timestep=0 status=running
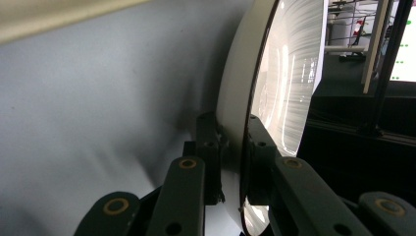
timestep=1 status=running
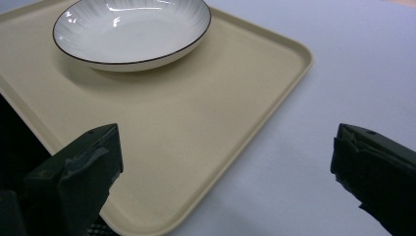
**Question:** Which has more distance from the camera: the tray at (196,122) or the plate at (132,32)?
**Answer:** The plate.

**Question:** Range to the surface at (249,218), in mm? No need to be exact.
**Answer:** About 151 millimeters.

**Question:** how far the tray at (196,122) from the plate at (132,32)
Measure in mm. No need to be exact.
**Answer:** About 172 millimeters.

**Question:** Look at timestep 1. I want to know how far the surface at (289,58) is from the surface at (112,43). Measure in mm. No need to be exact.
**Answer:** About 220 millimeters.

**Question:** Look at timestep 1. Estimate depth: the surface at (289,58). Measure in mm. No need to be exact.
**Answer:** About 258 millimeters.

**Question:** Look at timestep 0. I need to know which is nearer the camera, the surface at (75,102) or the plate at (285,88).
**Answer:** The surface at (75,102).

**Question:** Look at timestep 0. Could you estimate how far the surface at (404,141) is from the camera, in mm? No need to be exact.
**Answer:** About 1081 millimeters.

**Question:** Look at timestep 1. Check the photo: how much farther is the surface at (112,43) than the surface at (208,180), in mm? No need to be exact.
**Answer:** About 103 millimeters.

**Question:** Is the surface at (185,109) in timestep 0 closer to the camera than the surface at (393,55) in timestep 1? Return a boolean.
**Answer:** True

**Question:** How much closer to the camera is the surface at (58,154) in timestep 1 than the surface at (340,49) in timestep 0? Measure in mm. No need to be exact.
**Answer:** 1580 millimeters.

